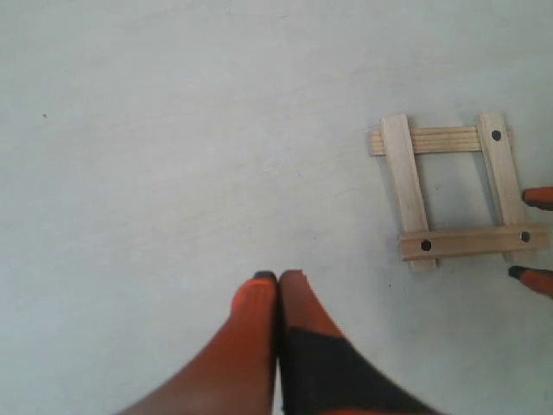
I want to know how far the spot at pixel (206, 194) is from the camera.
About 11.1in from the camera.
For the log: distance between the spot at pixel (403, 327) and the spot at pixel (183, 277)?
approx 5.9in
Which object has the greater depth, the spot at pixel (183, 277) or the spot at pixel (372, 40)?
The farther one is the spot at pixel (372, 40).
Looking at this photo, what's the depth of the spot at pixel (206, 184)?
11.2in from the camera.
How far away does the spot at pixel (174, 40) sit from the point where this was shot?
It's roughly 11.7in from the lens.
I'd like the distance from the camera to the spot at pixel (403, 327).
Its depth is about 11.4in.
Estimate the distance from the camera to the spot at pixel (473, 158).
Maybe 12.6in.
